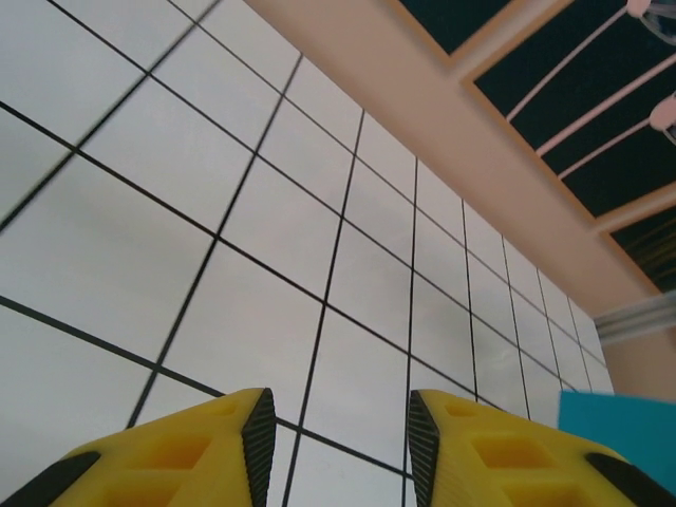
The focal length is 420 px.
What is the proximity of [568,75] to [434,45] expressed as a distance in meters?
0.160

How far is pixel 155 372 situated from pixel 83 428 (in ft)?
0.138

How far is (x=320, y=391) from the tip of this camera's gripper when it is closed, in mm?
209

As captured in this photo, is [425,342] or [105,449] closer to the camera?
[105,449]

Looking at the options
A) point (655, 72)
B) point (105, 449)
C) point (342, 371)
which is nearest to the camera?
point (105, 449)

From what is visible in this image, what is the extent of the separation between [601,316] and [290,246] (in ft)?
2.396

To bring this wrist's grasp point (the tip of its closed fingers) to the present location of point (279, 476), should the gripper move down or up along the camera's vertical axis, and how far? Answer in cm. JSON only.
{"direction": "down", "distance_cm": 9.7}

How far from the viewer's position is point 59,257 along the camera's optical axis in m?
0.220

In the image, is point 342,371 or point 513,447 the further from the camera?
point 342,371

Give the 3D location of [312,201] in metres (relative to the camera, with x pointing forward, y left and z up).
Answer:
(0.379, 0.022, 0.050)

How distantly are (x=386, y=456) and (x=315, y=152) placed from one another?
0.918 feet

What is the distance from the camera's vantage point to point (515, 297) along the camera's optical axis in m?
0.588

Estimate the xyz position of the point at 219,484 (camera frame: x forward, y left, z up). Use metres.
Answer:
(0.061, 0.017, -0.033)

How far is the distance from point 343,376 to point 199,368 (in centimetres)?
11.4

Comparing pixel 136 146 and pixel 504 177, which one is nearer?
pixel 136 146

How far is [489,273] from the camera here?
1.851 ft

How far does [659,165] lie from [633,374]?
0.389 meters

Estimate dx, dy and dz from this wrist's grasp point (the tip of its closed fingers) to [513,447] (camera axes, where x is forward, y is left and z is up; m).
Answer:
(-0.023, -0.029, 0.002)

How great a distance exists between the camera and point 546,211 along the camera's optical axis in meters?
0.633

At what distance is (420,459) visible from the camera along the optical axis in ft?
0.285

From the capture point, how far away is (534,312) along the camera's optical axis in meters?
0.610

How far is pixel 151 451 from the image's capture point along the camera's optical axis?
7.0 cm

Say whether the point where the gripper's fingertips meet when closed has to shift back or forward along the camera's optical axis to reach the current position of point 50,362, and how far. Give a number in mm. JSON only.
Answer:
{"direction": "forward", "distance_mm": 103}

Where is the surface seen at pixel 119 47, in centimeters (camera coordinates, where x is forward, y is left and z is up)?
(30.9, 16.1, 15.6)

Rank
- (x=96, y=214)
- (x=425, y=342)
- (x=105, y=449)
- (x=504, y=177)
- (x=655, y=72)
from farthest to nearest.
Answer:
(x=504, y=177) > (x=655, y=72) > (x=425, y=342) > (x=96, y=214) > (x=105, y=449)

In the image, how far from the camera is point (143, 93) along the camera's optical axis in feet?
1.000

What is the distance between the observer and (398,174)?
0.513m
